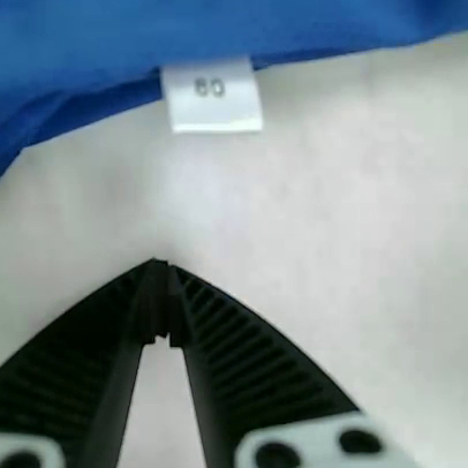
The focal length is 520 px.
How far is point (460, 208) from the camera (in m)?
0.116
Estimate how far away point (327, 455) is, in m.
0.073
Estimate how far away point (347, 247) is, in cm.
12.1
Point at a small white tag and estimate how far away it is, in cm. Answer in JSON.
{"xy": [210, 96], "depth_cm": 9.6}
